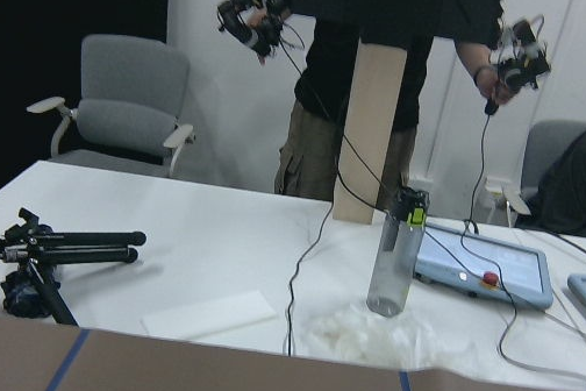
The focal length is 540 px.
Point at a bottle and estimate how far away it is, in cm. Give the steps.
Position in the image: (400, 242)
Edge pixels: (379, 247), (416, 256)
Size in the image = √((416 - 379)² + (256 - 247)²) = 38 px
Actual size ≈ 6.3 cm
Depth = focal length · actual size / size in the image = 540 · 6.3 / 38 = 89.5 cm
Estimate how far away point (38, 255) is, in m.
0.845
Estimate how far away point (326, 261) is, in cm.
109.9
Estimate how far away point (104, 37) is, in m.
2.092
